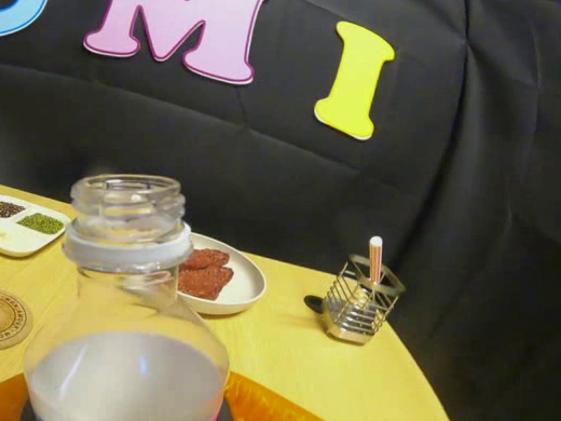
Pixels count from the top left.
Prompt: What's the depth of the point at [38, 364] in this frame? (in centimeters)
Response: Roughly 7.3 cm from the viewpoint.

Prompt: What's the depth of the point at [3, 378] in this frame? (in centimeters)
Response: Roughly 15.6 cm from the viewpoint.

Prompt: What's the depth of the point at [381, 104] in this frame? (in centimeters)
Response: Roughly 76.0 cm from the viewpoint.

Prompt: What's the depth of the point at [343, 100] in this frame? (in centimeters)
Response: Roughly 72.7 cm from the viewpoint.

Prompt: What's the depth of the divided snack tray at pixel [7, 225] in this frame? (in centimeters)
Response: Roughly 32.8 cm from the viewpoint.

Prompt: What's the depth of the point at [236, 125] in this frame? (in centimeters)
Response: Roughly 66.6 cm from the viewpoint.

